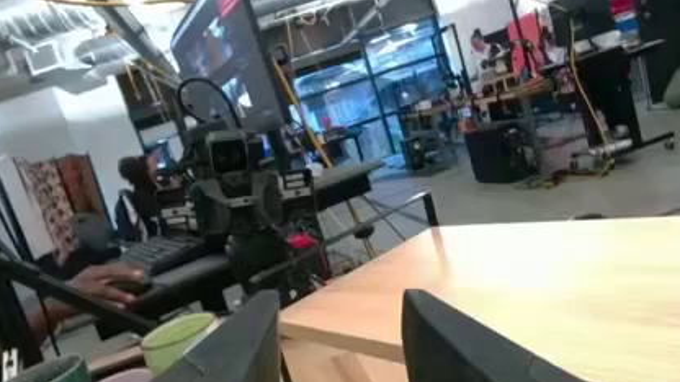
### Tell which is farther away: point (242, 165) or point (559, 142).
My answer is point (559, 142).

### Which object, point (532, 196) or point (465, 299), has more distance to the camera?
It's point (532, 196).

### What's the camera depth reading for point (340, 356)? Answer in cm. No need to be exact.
About 64 centimeters from the camera.

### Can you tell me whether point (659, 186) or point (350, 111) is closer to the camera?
Closer: point (659, 186)

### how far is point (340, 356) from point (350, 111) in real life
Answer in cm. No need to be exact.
Around 511 centimeters, point to point.

